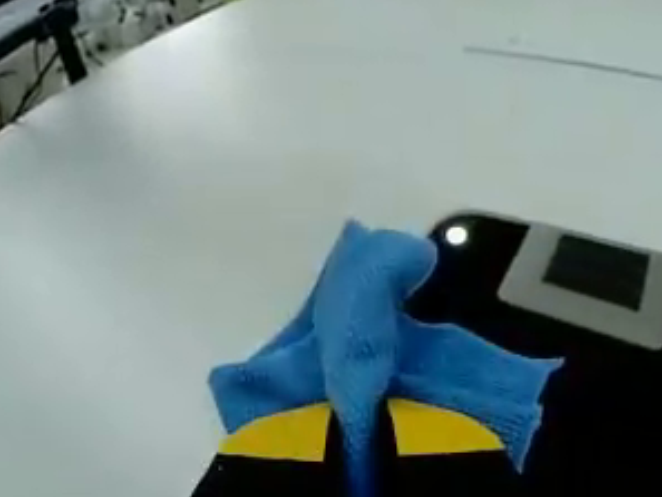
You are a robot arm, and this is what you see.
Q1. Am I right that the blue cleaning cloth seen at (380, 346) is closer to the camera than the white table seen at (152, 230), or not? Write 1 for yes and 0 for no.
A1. 1

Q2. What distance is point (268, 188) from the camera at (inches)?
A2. Maybe 9.6 inches.

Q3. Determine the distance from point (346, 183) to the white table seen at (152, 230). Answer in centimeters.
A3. It's about 10.5 centimeters.

